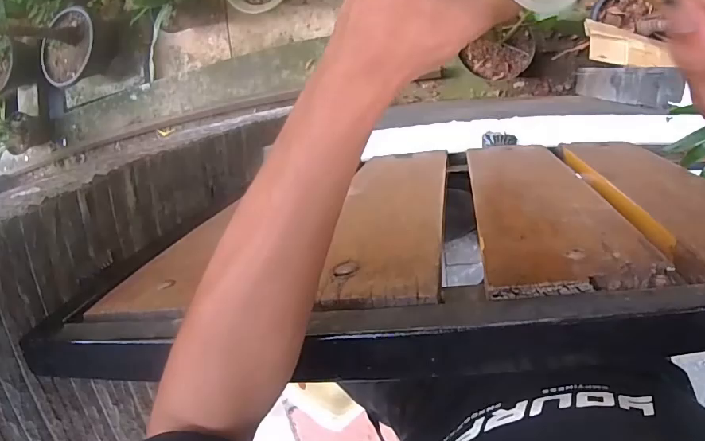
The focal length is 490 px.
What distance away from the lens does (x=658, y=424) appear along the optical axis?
220 millimetres

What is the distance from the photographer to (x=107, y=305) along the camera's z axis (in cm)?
38.6

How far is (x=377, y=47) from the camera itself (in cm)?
21.6

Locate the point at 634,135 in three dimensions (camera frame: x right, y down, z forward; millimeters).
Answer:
(525, -176, 811)

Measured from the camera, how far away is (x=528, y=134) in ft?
3.069

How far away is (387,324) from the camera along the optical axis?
0.962ft

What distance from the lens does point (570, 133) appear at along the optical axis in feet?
2.883

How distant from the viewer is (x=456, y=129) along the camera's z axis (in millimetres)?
969

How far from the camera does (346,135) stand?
0.230 m

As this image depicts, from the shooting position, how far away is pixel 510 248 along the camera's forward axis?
36.5cm
